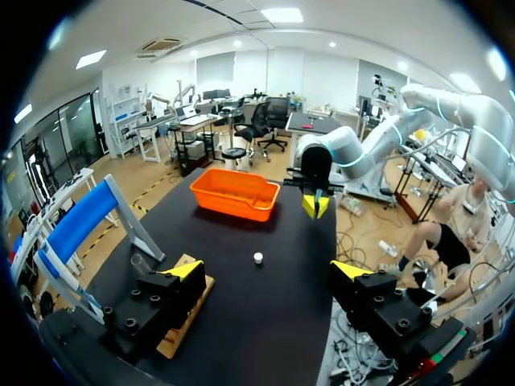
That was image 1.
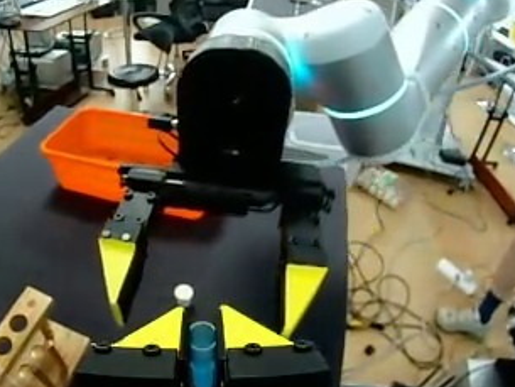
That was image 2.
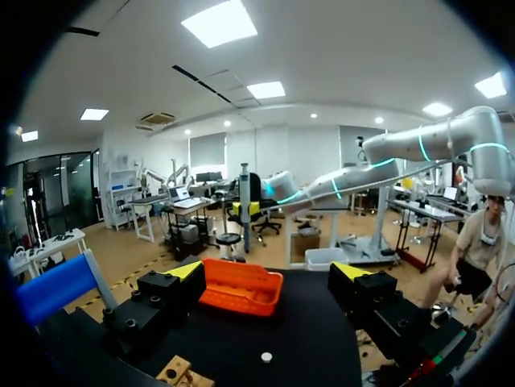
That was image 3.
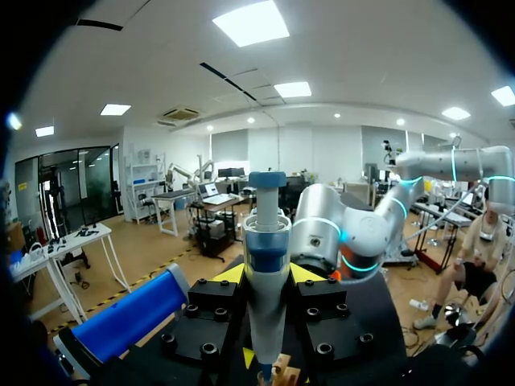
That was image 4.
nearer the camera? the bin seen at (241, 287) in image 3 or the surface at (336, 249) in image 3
bin seen at (241, 287) in image 3
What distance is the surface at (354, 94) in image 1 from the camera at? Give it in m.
3.7
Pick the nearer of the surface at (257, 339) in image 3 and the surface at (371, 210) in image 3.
surface at (257, 339) in image 3
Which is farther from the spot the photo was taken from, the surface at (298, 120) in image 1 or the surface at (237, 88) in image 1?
surface at (237, 88) in image 1
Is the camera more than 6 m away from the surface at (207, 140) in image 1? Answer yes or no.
no
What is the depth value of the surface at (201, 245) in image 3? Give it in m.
2.5
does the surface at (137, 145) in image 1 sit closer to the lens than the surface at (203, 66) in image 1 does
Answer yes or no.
yes
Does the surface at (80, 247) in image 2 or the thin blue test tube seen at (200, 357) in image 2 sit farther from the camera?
surface at (80, 247) in image 2
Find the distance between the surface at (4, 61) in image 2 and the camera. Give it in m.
2.8
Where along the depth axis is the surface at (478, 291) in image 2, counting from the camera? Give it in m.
1.5
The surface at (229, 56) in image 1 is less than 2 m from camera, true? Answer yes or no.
no
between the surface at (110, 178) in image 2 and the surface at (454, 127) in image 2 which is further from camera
surface at (454, 127) in image 2
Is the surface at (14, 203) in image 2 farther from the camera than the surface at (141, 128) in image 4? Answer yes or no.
no
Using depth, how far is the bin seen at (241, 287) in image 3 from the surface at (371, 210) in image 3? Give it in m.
4.6
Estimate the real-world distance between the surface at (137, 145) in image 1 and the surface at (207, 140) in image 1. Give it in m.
2.5
